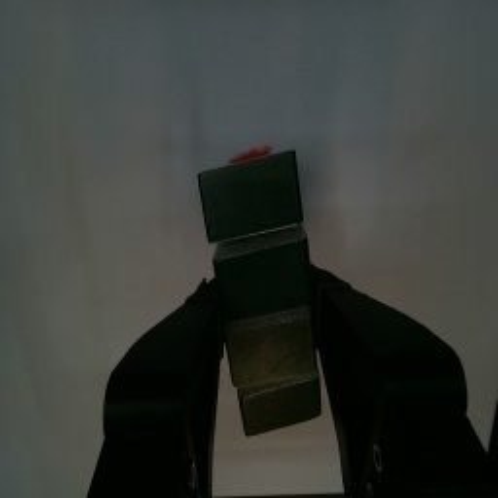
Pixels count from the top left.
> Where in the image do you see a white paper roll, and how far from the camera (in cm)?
I can't see the white paper roll here.
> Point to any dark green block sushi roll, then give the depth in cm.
[249, 205], 11.4 cm
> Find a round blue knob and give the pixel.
The camera can't see the round blue knob from here.
